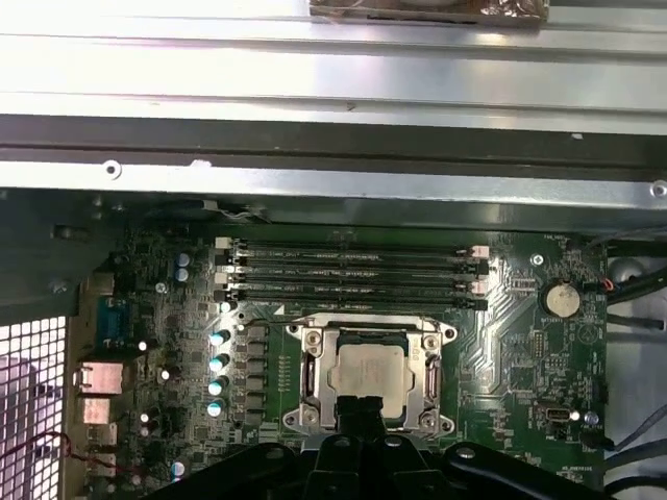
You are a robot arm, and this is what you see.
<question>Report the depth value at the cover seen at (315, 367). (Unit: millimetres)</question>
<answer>I'd estimate 243 mm.</answer>
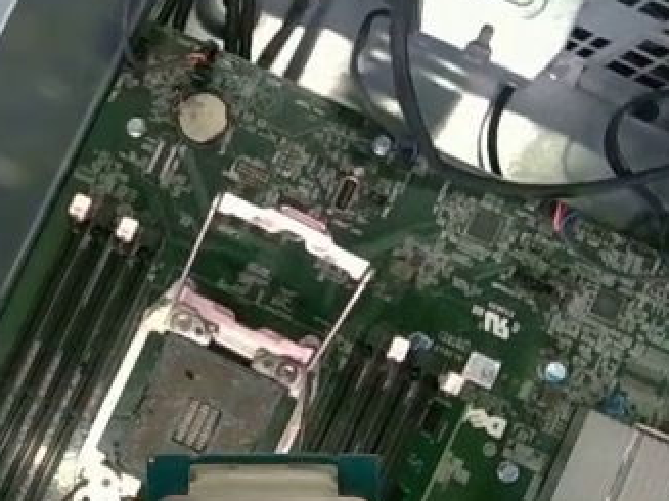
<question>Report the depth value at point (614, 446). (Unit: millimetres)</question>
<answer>I'd estimate 332 mm.</answer>
